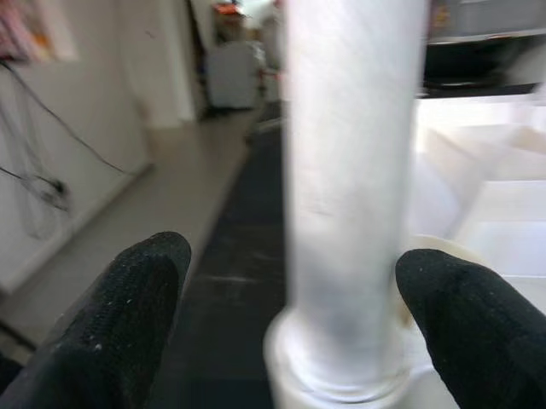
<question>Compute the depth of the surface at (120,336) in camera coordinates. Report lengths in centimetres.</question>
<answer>It's about 6.1 cm away.</answer>
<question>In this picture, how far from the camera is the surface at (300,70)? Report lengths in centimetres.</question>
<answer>Estimated at 9.4 cm.</answer>
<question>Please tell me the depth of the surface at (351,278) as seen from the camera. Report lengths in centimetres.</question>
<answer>Estimated at 10.8 cm.</answer>
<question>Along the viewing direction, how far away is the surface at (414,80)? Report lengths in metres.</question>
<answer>Estimated at 0.091 m.</answer>
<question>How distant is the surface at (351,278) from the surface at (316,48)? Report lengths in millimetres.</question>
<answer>About 67 mm apart.</answer>
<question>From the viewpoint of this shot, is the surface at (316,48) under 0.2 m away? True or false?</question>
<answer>True</answer>
